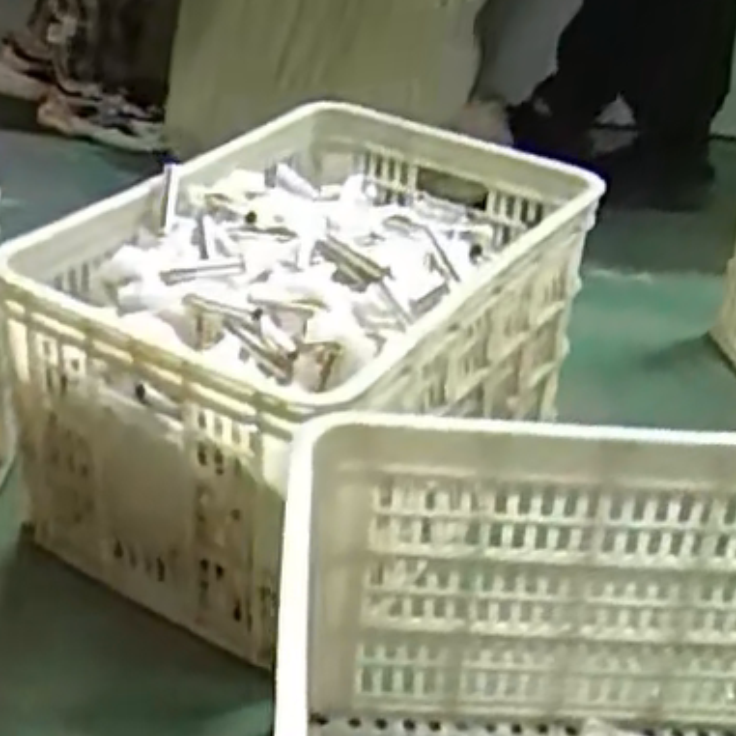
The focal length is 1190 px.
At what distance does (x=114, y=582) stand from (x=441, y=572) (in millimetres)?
332

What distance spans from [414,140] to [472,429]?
559 millimetres

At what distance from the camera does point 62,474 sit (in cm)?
102.8

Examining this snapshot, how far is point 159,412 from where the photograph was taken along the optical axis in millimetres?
904

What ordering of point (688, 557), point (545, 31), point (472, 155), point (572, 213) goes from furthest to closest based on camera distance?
point (545, 31) → point (472, 155) → point (572, 213) → point (688, 557)

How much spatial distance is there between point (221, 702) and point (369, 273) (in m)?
0.373

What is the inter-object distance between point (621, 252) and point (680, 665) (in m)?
1.034

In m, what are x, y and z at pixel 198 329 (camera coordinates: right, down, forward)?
(-0.140, -0.032, 0.969)

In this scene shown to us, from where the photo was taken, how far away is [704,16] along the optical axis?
1769 millimetres

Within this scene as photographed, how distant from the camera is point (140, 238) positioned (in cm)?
104.7

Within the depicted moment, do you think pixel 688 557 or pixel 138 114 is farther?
pixel 138 114

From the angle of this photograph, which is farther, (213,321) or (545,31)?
(545,31)

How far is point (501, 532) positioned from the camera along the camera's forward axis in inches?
33.02

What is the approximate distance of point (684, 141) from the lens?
1.895 m

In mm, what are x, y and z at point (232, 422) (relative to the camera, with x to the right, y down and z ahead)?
(-99, 40, 866)

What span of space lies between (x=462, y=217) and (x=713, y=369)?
0.419m

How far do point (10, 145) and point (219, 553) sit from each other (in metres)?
1.146

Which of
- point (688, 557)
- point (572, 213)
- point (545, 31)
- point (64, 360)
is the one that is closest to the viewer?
point (688, 557)

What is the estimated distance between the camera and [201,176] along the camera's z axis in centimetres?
112.6

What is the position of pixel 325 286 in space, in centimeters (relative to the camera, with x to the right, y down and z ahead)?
(-3.6, -6.9, 100.5)

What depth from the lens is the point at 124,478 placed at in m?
0.973

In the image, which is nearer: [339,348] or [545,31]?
[339,348]

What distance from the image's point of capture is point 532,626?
0.891 m
